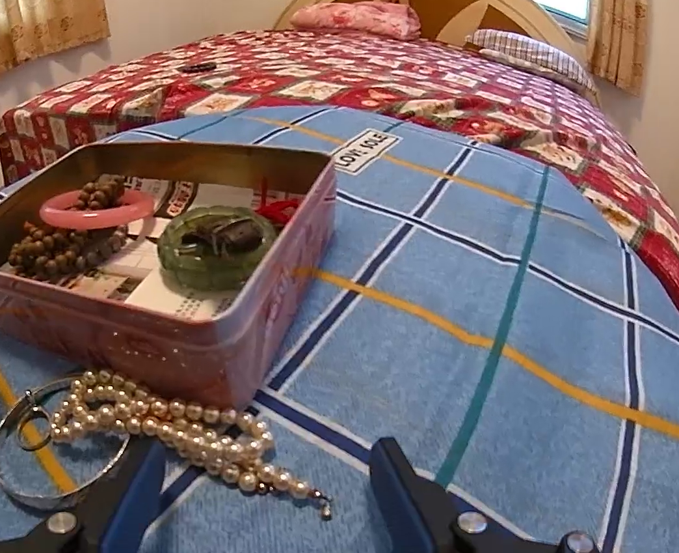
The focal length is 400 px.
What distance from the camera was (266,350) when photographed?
0.498 feet

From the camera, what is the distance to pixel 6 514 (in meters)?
0.088

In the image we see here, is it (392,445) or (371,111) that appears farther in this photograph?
(371,111)

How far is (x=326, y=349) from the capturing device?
0.555 feet

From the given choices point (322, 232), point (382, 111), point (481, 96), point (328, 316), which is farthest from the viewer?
point (481, 96)

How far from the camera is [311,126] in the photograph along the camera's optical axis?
36.5 centimetres

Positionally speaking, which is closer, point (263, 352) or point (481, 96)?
point (263, 352)

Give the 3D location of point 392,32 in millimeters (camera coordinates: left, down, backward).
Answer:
(-306, -1166, -1646)

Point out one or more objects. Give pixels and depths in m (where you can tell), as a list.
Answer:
- pearl necklace (177, 426)
- blue plaid cloth (502, 302): 0.199 m
- bed (404, 68): 0.863 m
- open pink tin (170, 348): 0.121 m

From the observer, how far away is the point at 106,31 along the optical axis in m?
1.614

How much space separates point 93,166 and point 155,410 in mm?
227

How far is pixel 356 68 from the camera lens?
0.791 metres

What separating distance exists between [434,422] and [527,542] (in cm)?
7.4

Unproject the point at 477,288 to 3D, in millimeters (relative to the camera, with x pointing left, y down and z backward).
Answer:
(-75, 5, -207)

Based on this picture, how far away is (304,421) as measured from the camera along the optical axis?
0.141 metres

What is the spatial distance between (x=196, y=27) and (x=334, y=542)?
115.04 inches

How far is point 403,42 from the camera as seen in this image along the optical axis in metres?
1.622

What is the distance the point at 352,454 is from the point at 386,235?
14.2 centimetres
